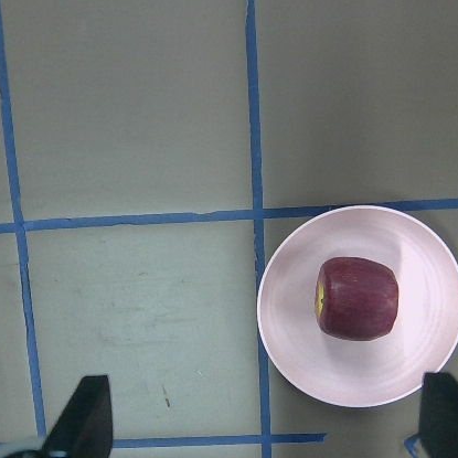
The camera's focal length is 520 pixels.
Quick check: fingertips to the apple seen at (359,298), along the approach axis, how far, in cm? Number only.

27.5

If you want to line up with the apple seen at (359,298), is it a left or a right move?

right

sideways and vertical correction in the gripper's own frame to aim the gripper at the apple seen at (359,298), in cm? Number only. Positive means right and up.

[9.3, -4.9]

